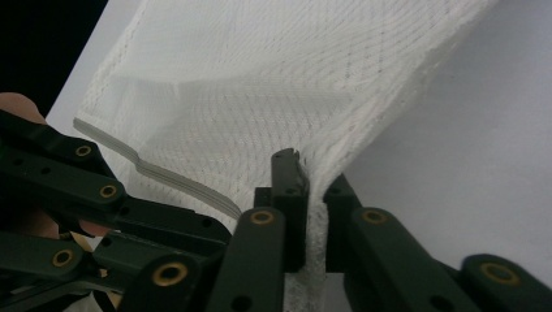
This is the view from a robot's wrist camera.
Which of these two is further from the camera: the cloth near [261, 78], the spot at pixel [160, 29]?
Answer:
The spot at pixel [160, 29] is farther.
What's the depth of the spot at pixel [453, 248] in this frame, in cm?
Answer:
It's roughly 10.8 centimetres from the lens.
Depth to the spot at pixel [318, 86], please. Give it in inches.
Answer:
5.6 inches.
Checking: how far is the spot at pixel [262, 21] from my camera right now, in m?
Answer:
The depth is 0.201 metres.
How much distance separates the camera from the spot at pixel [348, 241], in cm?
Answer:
I'd estimate 7.0 centimetres.
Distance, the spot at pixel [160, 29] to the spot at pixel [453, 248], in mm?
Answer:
I'd say 308 millimetres.
